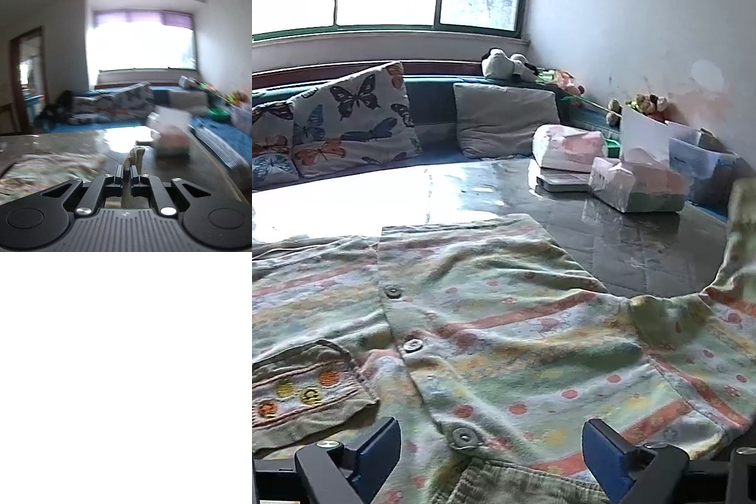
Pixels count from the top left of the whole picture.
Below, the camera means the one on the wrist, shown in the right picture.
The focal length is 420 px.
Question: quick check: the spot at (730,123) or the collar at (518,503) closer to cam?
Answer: The collar at (518,503)

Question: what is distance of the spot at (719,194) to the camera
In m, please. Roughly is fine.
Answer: 1.77 meters

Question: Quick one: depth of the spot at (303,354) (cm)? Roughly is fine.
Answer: 25 centimeters

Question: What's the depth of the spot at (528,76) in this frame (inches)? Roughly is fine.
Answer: 93 inches

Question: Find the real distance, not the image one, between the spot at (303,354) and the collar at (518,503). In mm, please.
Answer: 169 millimeters

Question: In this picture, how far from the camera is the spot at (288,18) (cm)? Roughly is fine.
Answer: 217 centimeters

